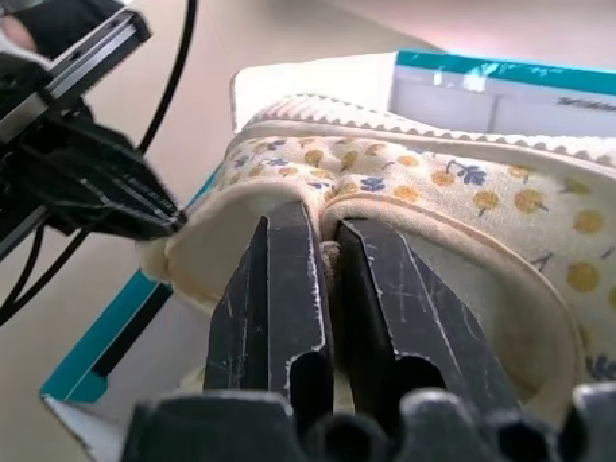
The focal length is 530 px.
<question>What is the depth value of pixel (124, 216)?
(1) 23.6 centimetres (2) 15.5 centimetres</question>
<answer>(2)</answer>
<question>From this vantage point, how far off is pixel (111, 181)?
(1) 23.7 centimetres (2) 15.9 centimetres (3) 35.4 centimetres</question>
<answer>(2)</answer>
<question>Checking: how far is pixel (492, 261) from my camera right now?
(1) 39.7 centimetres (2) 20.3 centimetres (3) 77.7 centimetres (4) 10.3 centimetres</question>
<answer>(4)</answer>
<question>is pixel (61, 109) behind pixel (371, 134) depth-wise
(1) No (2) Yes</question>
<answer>(2)</answer>
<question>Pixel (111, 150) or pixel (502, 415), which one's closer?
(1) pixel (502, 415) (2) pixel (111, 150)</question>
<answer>(1)</answer>
